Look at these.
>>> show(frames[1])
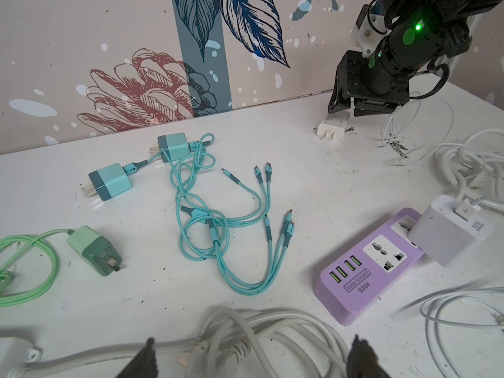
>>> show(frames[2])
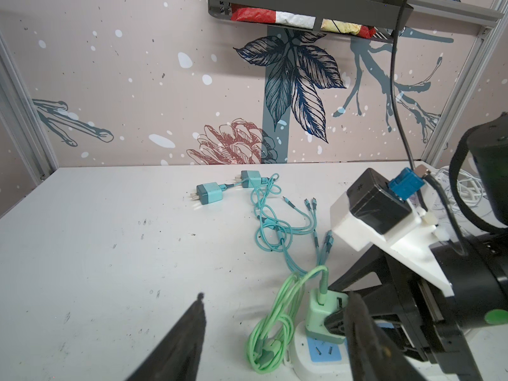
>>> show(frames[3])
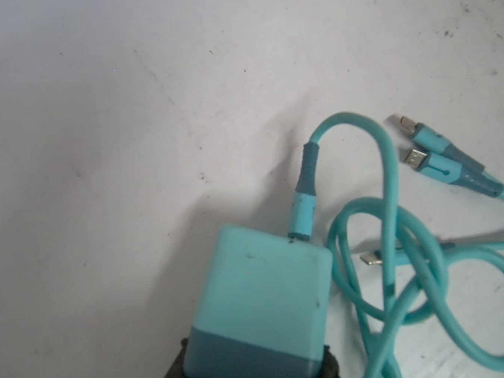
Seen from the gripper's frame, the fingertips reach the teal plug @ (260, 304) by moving 0.4 cm right, 3.0 cm up and 0.5 cm back.
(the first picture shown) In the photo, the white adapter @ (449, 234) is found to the right of the gripper.
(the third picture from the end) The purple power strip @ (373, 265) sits 21.0 cm from the gripper's fingertips.
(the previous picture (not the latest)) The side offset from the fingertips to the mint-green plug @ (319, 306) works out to 4.6 cm right.
